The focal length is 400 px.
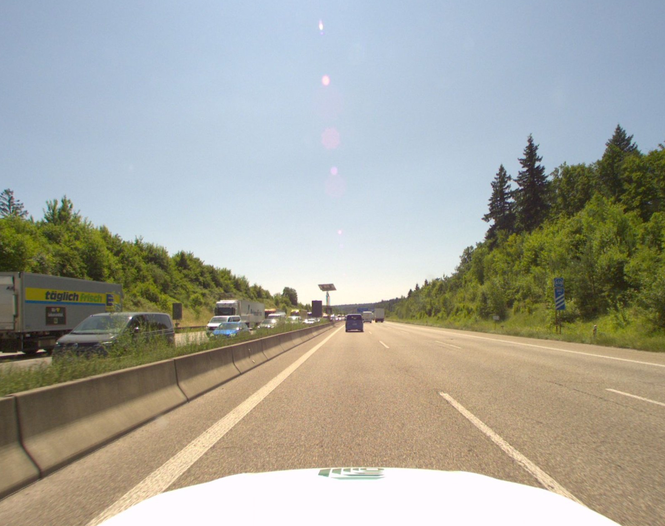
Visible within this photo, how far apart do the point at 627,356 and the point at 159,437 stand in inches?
598

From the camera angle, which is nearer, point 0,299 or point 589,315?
point 0,299

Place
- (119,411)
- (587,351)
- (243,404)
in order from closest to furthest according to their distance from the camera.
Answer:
(119,411)
(243,404)
(587,351)

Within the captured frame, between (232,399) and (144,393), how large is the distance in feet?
5.31

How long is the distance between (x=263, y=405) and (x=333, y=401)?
3.98 feet

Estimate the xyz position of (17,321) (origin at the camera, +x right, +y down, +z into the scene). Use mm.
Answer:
(-13653, 2577, 17871)

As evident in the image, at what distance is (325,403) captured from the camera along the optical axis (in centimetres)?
680

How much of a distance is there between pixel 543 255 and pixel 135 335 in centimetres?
5237

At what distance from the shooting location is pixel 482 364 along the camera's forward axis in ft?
39.2

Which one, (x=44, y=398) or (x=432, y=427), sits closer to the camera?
(x=44, y=398)

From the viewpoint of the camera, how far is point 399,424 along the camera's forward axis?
5.35 m

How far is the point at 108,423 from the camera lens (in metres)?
5.03

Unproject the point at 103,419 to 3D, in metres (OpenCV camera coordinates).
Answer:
(-2.91, 1.97, 5.03)

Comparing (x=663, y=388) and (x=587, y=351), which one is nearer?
(x=663, y=388)

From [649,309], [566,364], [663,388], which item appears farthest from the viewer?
[649,309]

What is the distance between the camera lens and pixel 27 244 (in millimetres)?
39843

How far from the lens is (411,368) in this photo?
441 inches

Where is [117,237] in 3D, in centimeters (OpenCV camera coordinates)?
(-3401, -358, 6626)

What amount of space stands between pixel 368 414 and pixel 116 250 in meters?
67.1

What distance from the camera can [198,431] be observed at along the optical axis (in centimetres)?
526

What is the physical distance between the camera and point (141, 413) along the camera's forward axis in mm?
5688

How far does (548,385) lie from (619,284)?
29.1 m

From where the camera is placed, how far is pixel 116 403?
5.38 m
